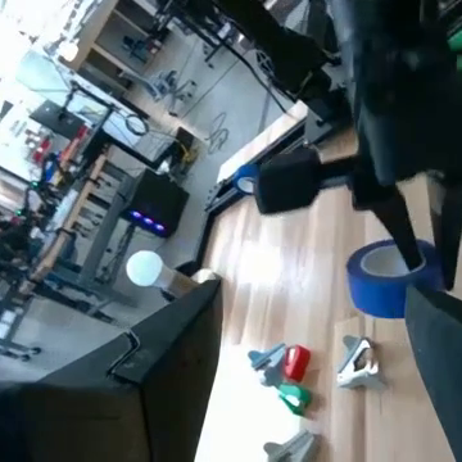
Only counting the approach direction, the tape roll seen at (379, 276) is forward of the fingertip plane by 13.4 cm.
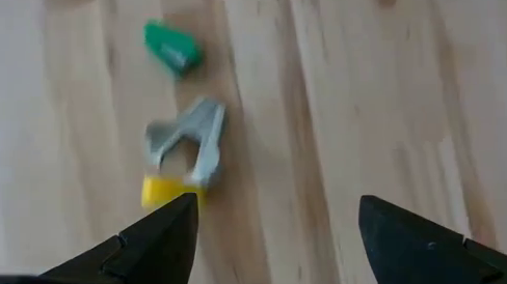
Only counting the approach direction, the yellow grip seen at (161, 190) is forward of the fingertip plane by 8.6 cm.
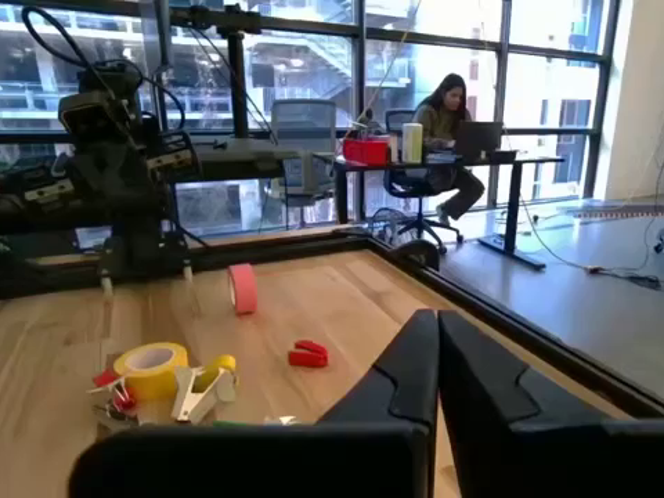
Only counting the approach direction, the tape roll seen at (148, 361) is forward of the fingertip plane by 26.6 cm.
